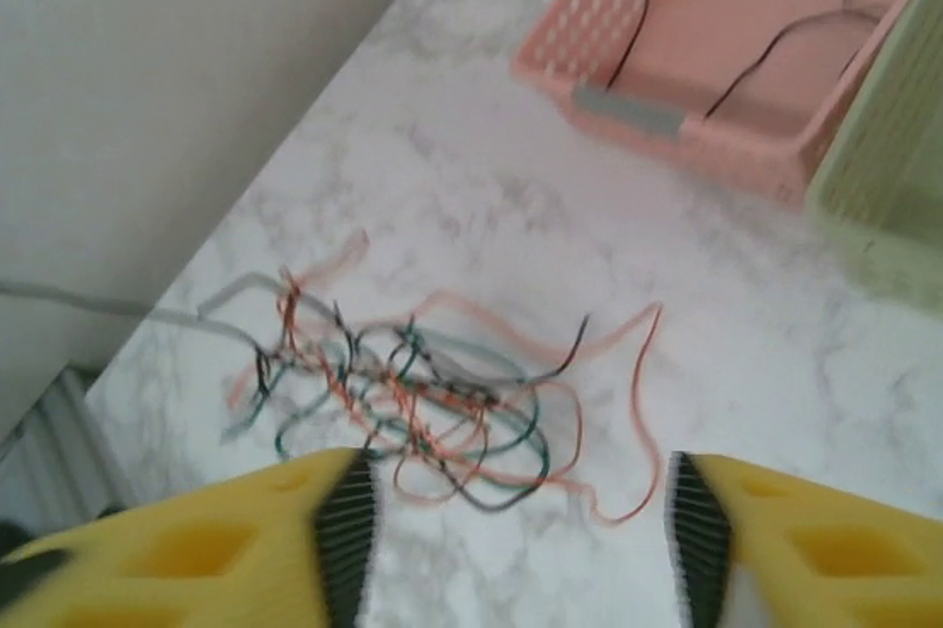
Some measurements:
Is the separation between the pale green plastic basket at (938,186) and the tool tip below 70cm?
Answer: yes
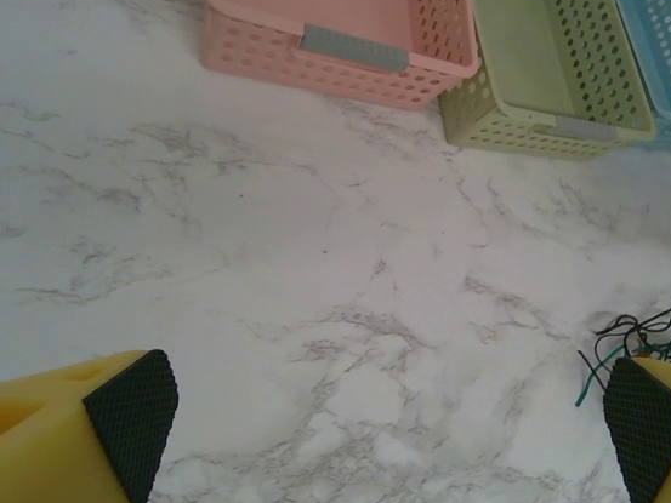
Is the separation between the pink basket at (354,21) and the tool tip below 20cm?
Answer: no
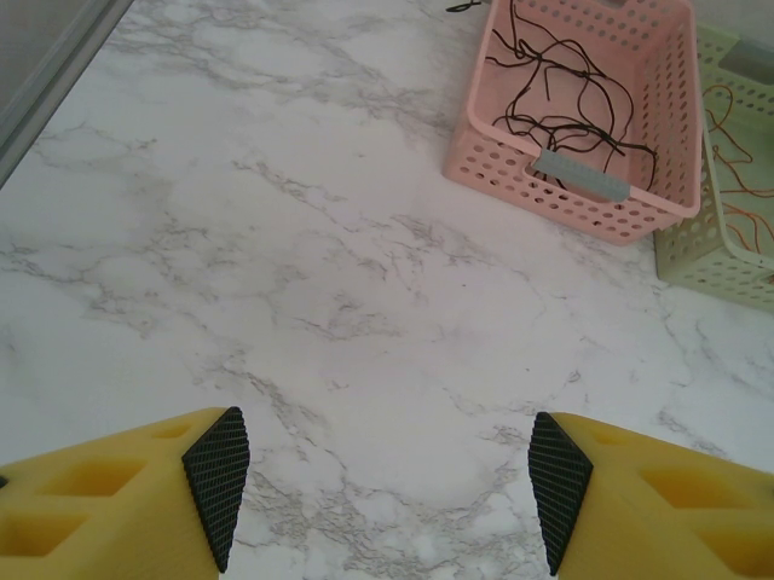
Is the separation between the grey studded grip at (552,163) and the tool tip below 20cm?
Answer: no
